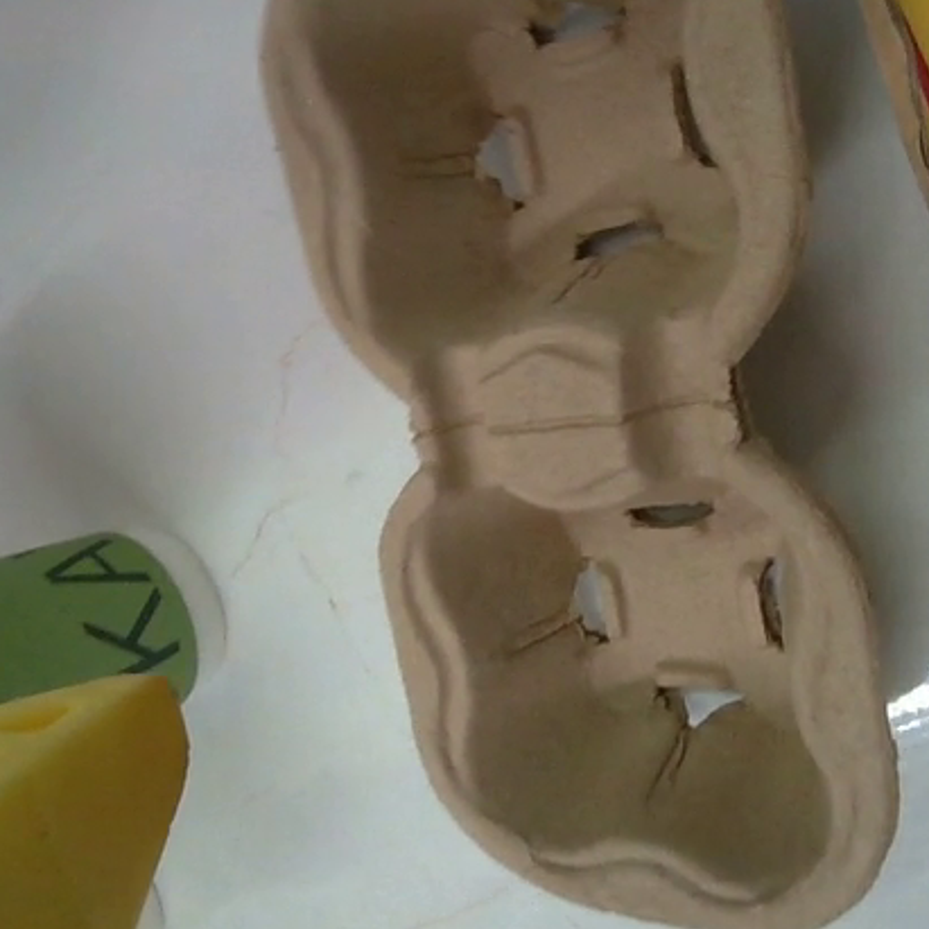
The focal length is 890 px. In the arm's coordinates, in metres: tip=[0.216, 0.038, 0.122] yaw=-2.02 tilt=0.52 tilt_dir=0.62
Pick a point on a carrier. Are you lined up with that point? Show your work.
Carrier: at (582, 405)
Going straight down, the gripper lands at: (782, 526)
Error right in the image ≈ -0.038 m
Error up in the image ≈ 0.017 m
Image right, in the arm's axes = (cos(yaw), sin(yaw)) = (cos(-2.02), sin(-2.02)) = (-0.434, -0.901)
Image up, in the arm's axes = (-sin(yaw), cos(yaw)) = (0.901, -0.434)
Move = error right × image right + error up × image up = -0.038 × (-0.434, -0.901) + 0.017 × (0.901, -0.434) = (0.032, 0.027) m
Goal = tip + move = (0.216, 0.038) + (0.032, 0.027) = (0.248, 0.065) m
Distance to move = √(0.032² + 0.027²) = 0.042 m
Lined up (within 0.02 m)? 0.042 ≥ 0.02, so no
